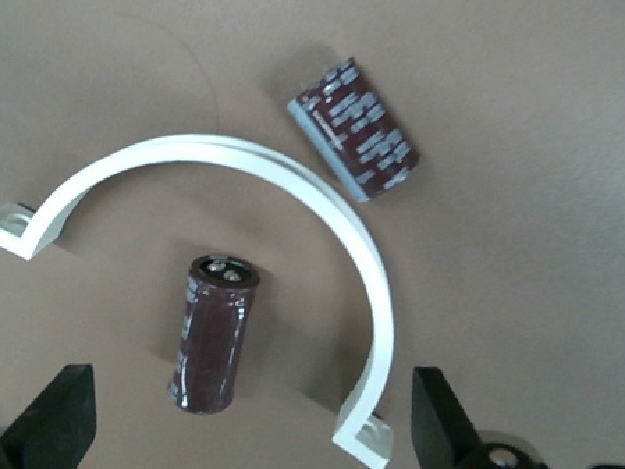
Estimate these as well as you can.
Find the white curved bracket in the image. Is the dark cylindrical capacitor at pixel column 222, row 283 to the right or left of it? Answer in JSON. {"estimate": "right"}
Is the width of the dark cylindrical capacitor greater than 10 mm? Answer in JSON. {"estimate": true}
